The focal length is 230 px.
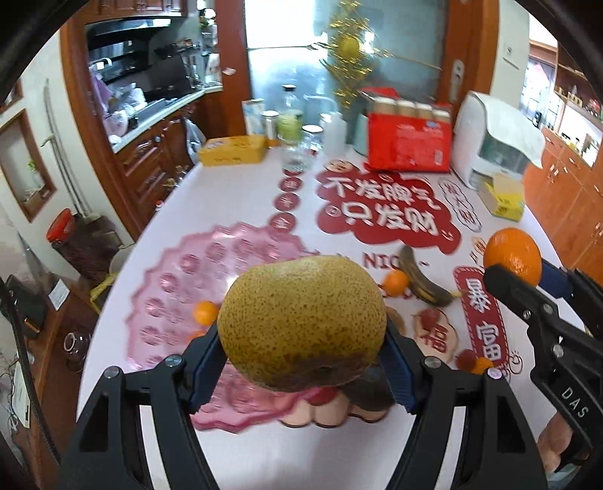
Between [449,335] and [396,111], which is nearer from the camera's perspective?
[449,335]

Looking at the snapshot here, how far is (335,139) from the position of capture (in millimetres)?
583

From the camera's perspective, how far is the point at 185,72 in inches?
51.81

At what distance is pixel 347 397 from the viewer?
227 millimetres

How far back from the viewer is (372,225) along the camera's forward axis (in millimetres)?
436

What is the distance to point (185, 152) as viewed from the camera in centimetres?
157.7

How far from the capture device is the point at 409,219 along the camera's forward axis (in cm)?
44.8

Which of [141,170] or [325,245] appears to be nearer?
[325,245]

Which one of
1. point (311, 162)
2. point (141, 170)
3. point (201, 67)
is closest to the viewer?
point (311, 162)

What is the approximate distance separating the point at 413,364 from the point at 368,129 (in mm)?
582

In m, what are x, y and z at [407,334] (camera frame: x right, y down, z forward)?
(0.155, 0.114, 0.294)

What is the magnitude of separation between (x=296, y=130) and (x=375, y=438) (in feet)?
2.262

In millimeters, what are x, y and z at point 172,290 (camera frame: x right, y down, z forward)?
(-186, 50, 299)

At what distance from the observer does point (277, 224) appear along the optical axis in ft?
1.423

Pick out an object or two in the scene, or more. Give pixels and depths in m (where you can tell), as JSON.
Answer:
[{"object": "dark-spotted banana", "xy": [422, 279], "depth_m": 0.319}, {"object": "pink scalloped plate", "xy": [181, 279], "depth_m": 0.311}, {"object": "white appliance", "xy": [486, 140]}, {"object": "orange", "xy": [513, 256]}, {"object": "yellow box", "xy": [234, 151], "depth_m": 0.568}, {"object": "large speckled yellow-green pear", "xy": [302, 320], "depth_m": 0.070}]

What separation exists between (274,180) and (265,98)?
335mm

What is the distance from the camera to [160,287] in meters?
0.287

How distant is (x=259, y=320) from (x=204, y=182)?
1.849 ft
